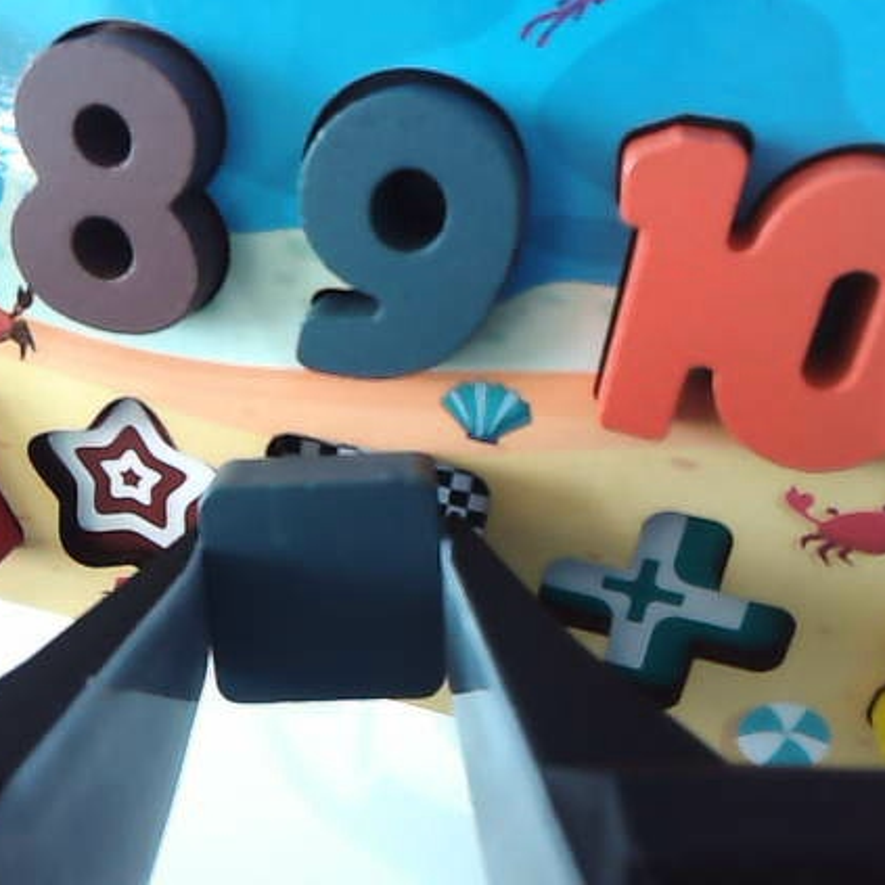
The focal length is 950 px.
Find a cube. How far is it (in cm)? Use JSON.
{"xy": [325, 576], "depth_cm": 12.5}
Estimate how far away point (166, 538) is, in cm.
16.0
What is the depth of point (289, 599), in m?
0.126
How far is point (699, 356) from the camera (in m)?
0.115
